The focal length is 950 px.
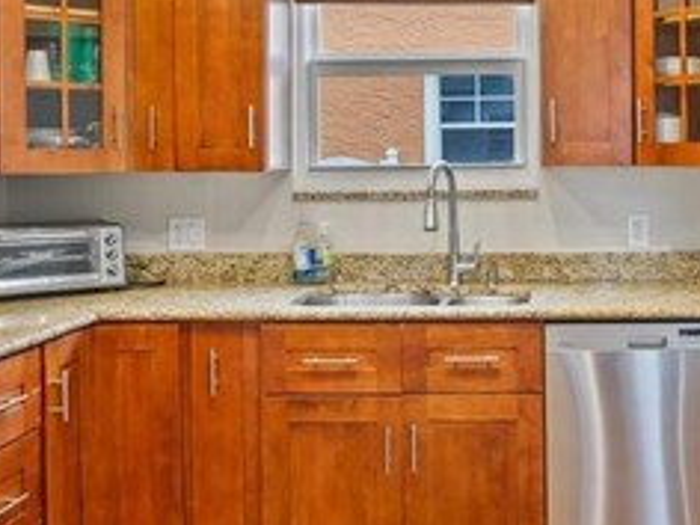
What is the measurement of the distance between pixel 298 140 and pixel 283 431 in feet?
3.83

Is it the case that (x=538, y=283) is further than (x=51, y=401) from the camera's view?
Yes

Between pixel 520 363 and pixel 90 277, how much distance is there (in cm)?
158

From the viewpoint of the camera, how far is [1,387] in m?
2.68

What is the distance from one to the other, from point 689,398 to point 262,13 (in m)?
1.92

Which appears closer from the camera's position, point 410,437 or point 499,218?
point 410,437

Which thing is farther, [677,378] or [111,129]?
[111,129]

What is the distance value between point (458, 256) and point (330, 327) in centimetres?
72

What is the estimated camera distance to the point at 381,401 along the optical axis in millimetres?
3023

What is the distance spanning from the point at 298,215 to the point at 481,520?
136cm

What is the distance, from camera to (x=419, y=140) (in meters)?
3.63

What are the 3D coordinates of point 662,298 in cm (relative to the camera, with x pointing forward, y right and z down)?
(301, 103, 12)

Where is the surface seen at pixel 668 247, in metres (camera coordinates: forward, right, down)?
(3.45, 1.21, -0.05)

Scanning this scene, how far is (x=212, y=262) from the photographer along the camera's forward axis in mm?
3779

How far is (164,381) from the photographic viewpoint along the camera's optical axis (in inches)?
123

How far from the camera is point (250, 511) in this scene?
3.13 m

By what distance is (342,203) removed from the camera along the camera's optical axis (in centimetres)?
368

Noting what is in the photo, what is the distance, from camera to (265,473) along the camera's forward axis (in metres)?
3.11

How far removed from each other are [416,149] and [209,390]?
1182mm

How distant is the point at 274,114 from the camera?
3.44m

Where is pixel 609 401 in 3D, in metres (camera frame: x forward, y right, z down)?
(2.86, 0.80, 0.43)
